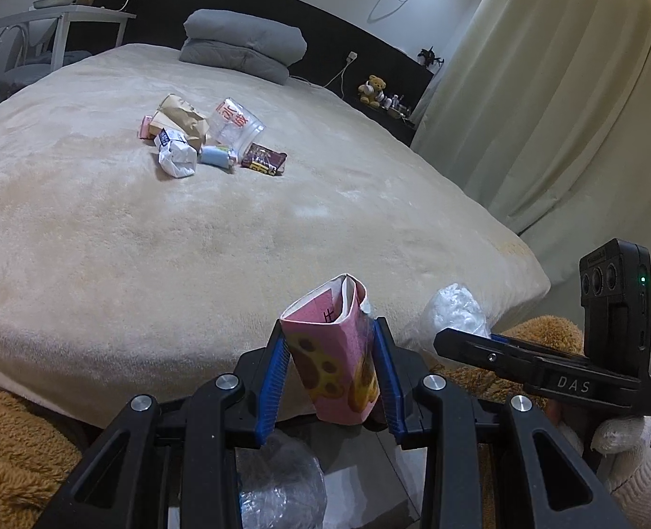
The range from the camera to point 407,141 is 215 cm.
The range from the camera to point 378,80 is 193 cm.
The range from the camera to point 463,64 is 162 cm.
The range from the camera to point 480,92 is 155 cm.
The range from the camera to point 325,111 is 103 cm.
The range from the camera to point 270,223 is 30 cm.
